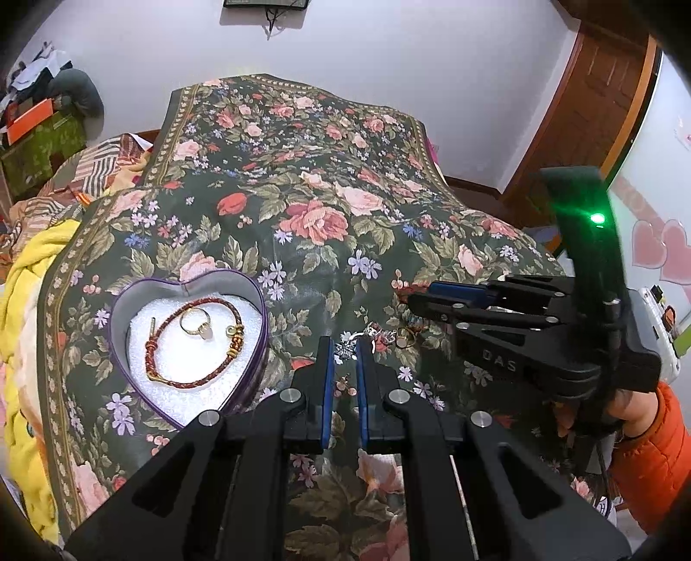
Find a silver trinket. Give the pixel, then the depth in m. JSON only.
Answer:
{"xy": [348, 348], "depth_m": 0.188}

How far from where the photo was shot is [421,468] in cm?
4.9

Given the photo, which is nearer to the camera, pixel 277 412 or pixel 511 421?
pixel 277 412

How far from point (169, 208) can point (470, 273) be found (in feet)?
1.024

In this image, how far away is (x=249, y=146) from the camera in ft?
1.553

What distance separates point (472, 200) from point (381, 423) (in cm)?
215.3

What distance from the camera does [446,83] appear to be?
1235 mm

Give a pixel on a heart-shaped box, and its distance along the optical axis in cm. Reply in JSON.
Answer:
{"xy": [130, 298], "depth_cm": 12.4}

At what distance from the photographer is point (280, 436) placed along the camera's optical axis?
6.1 centimetres

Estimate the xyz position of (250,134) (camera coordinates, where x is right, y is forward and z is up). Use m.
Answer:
(-0.209, 0.488, 0.312)

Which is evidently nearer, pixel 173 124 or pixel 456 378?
pixel 456 378

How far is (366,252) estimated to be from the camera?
0.717 ft

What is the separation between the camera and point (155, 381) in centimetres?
10.7

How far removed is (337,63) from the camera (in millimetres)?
1059

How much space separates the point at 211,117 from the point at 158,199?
13.93 inches

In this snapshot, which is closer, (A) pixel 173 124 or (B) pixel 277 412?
(B) pixel 277 412

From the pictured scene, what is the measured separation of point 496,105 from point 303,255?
79.57 inches

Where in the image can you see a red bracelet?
(194,341)

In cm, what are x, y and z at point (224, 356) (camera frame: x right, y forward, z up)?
(-6.7, 13.0, -4.3)

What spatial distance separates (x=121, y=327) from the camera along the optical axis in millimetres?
113
